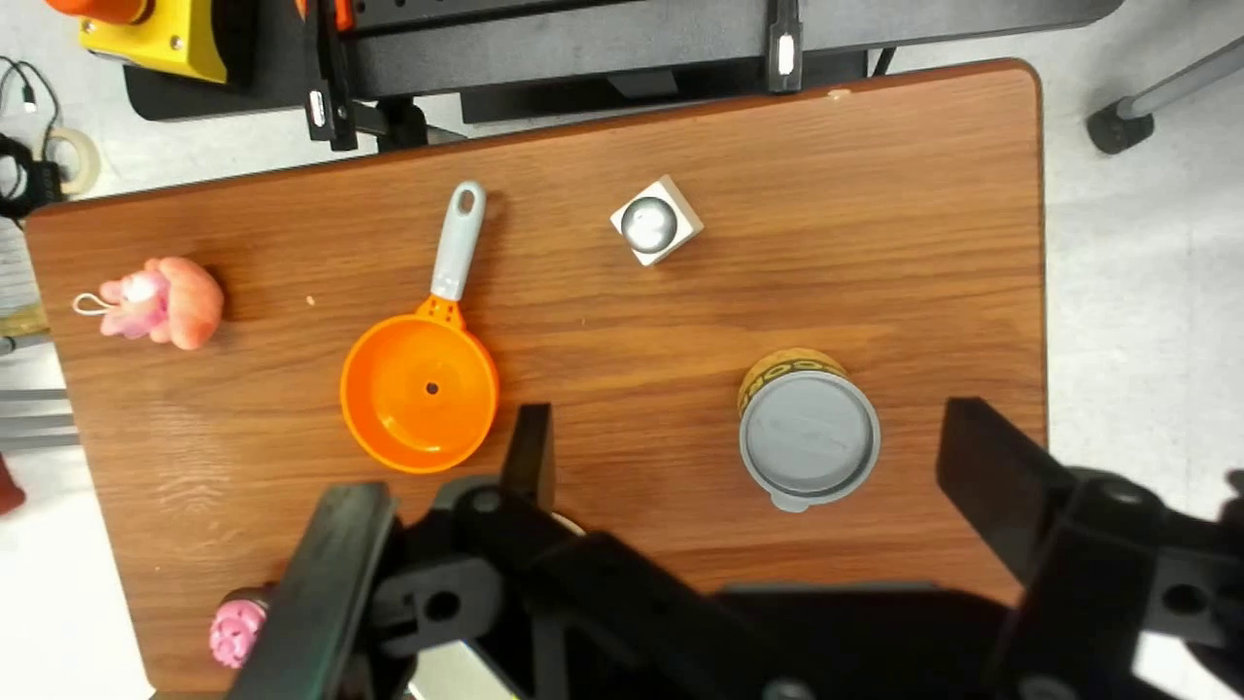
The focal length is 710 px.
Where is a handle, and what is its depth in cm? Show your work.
Position in the image: (464, 215)
Endpoints: (442, 297), (473, 181)
Apparent size = sqrt((473 - 442)**2 + (297 - 181)**2) = 120 px
Actual size ~ 6.4 cm
Distance = focal length * actual size / apparent size = 710 * 6.4 / 120 = 37.9 cm
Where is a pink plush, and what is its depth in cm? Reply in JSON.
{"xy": [166, 297], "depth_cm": 41.6}
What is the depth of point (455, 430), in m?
0.421
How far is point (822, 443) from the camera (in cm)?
34.4
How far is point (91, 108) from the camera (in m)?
1.216
